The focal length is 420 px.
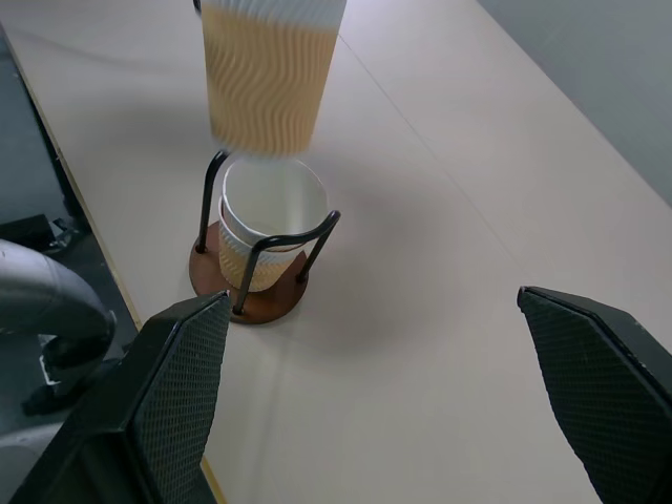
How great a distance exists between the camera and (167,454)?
66 mm

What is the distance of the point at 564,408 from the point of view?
85 mm

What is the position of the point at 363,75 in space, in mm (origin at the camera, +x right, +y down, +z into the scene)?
(45, -243, 564)

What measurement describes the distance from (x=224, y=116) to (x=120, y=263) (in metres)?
0.19

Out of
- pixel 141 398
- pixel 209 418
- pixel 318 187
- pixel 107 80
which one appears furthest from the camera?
pixel 107 80

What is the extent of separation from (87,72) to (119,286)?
238mm

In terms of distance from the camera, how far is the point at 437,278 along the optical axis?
446 millimetres

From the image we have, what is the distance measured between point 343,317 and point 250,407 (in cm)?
11.4

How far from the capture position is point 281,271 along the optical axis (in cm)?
32.2

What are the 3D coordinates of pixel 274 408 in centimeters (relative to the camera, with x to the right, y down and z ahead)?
(-4.4, 12.3, 32.9)

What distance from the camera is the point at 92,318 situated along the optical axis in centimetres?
63.7

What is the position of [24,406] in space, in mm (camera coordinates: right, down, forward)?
(-642, 322, 865)

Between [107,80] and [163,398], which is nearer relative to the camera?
[163,398]

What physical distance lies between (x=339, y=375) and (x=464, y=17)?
2.338 feet

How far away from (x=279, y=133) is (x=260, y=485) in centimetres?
24.9

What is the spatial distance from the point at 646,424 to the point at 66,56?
0.53 meters

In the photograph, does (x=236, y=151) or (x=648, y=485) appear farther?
(x=236, y=151)

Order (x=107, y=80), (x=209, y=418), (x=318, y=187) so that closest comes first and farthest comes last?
(x=209, y=418), (x=318, y=187), (x=107, y=80)

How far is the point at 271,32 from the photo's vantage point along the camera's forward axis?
0.18 meters

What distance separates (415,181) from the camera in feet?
1.66

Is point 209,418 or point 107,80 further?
point 107,80

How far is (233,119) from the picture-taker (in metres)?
0.21

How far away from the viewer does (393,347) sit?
38.8 centimetres
